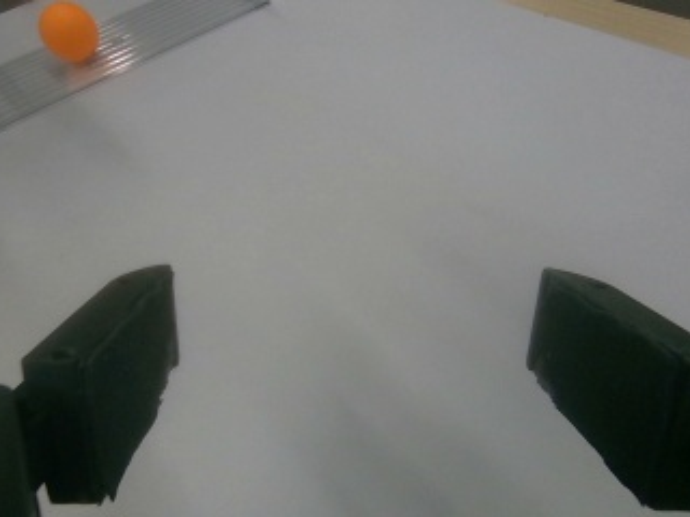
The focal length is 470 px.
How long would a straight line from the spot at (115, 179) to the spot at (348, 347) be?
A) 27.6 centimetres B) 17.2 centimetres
B
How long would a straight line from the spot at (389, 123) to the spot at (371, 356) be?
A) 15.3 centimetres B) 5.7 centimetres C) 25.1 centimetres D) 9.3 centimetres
A
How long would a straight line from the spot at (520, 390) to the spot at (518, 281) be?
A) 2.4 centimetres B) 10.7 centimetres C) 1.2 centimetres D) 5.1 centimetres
D
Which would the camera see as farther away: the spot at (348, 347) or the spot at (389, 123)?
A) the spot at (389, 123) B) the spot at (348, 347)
A
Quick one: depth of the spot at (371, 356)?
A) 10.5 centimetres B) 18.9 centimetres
B
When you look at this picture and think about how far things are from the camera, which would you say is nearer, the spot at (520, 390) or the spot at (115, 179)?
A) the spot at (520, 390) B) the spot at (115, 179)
A
